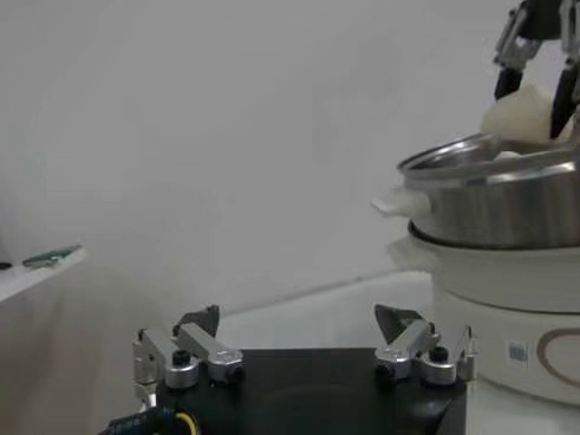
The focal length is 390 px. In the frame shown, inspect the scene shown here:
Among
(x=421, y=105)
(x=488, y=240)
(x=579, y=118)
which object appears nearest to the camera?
(x=488, y=240)

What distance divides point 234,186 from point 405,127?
32.5cm

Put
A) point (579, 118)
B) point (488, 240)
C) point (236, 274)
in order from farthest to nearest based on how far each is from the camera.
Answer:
point (236, 274) → point (579, 118) → point (488, 240)

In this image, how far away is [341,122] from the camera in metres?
0.695

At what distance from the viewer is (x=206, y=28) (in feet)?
2.229

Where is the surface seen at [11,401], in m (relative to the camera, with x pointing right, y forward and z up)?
(-0.608, 0.813, -0.399)

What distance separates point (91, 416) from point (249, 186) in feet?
1.988

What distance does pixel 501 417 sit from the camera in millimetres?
339

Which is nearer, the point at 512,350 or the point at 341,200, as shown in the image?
the point at 512,350

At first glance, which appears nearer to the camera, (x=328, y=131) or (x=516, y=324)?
(x=516, y=324)

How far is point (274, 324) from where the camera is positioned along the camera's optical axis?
2.102ft

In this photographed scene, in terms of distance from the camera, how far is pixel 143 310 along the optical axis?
0.768 metres

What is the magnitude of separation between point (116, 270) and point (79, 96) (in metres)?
0.336

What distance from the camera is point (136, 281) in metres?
0.760

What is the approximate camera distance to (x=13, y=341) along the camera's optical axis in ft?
2.596

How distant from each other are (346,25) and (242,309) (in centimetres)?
55.0

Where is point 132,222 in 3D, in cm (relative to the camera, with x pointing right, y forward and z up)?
(-30.5, 74.1, -1.0)

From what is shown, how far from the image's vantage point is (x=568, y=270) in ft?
0.968

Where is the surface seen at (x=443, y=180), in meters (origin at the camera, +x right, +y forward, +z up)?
(0.135, 0.346, 0.033)

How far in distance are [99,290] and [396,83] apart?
688 mm

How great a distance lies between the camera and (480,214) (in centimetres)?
32.7

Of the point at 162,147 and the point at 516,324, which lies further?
the point at 162,147

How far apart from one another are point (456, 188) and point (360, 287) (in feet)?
1.292
